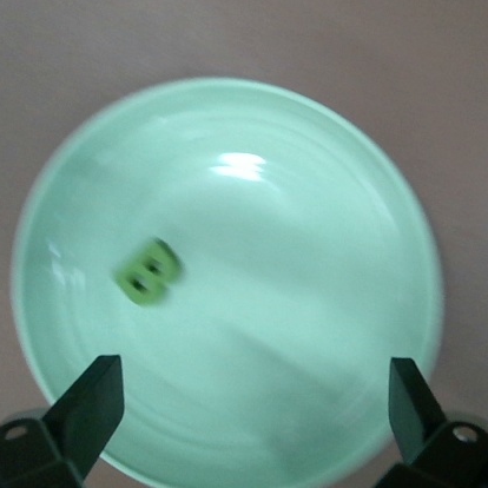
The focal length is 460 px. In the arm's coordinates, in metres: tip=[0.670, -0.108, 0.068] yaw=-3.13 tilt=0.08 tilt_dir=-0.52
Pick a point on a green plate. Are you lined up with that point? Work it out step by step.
Green plate: at (302, 281)
Going straight down, the gripper lands at: (273, 326)
Offset right in the picture ≈ 0.014 m
Offset up in the picture ≈ 0.024 m
Picture right, in the arm's axes = (cos(yaw), sin(yaw)) = (cos(-3.13), sin(-3.13)) = (-1.000, -0.012)
Picture up, in the arm's axes = (-sin(yaw), cos(yaw)) = (0.012, -1.000)
Move = offset right × picture right + offset up × picture up = 0.014 × (-1.000, -0.012) + 0.024 × (0.012, -1.000) = (-0.014, -0.024) m
Target = tip + move = (0.670, -0.108) + (-0.014, -0.024) = (0.656, -0.132) m
Distance to move = √((-0.014)² + (-0.024)²) = 0.028 m
Lined up (within 0.02 m)? 0.028 ≥ 0.02, so no
